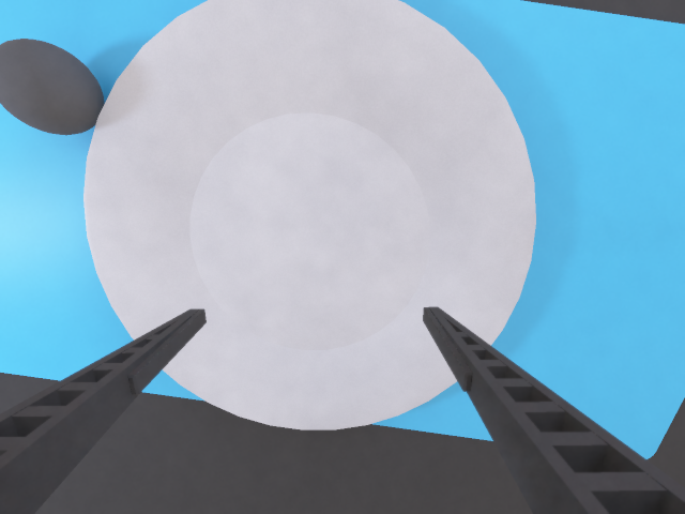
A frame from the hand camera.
- Find the distance between the ball located at (48, 87) and the plate located at (309, 203). Reply in plain English.
- Around 133 millimeters.
- Estimate how far from the lens point (67, 330) is. Reply in plain English.
- 212 millimeters from the camera.
- Please report the distance between the lens and the ball located at (48, 87). Reply in plain English.
- It's 136 millimeters away.
